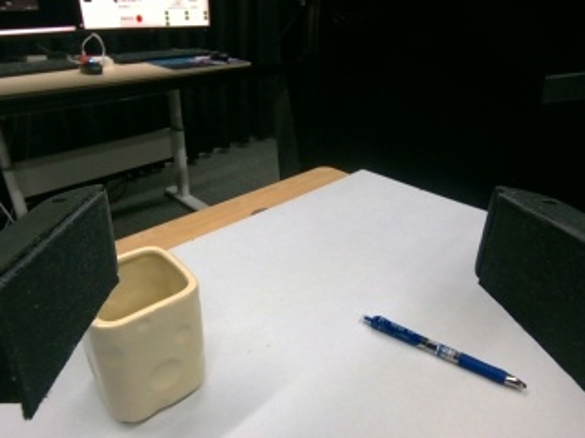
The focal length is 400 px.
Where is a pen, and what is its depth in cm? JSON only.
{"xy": [381, 323], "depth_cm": 39.9}
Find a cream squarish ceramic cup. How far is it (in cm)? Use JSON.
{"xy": [143, 342], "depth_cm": 27.3}
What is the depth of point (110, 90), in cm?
112.8
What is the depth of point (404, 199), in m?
0.675
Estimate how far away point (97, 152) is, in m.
1.717
